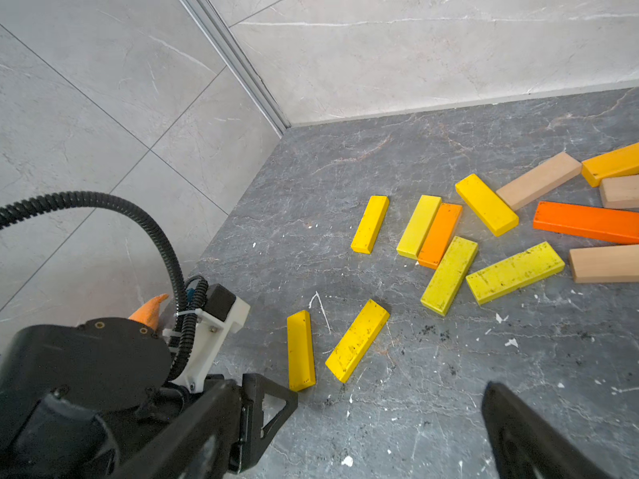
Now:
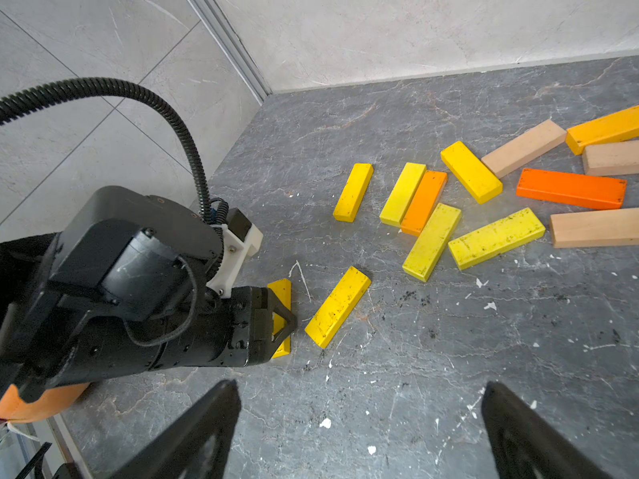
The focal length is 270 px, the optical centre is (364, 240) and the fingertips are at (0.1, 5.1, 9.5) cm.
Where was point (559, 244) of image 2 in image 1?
[580, 280]
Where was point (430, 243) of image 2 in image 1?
[448, 277]
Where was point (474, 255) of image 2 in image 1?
[493, 290]
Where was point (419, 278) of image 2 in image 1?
[438, 312]
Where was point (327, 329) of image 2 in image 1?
[347, 363]
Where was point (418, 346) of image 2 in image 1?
[439, 382]
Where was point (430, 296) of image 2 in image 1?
[449, 331]
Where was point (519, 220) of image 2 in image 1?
[538, 255]
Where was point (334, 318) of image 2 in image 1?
[354, 352]
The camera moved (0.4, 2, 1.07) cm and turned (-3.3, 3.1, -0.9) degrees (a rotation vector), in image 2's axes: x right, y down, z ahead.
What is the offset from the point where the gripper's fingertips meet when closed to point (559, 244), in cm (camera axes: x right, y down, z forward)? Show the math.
In image 1: (580, 280)
Lens distortion: small, but non-square pixels can throw off triangulation
Depth by eye ~ 26.1 cm
Right of the camera ~ 19.1 cm
Down from the camera ~ 0.4 cm
From the fingertips = (right, down, depth) - fingertips = (19.1, 0.4, 26.1) - (0.1, 5.1, 9.5) = (19.0, -4.7, 16.6) cm
Between the fingers? no
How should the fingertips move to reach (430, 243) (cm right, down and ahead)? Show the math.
In image 1: (448, 277)
Lens distortion: small, but non-square pixels can throw off triangulation
Depth by eye ~ 30.7 cm
Right of the camera = (x - centre x) * depth / focal length = (430 - 364) * 30.7 / 270 = 7.5 cm
Down from the camera = (y - centre y) * depth / focal length = (243 - 240) * 30.7 / 270 = 0.3 cm
From the fingertips = (right, down, depth) - fingertips = (7.5, 0.3, 30.7) - (0.1, 5.1, 9.5) = (7.4, -4.8, 21.2) cm
Between the fingers? no
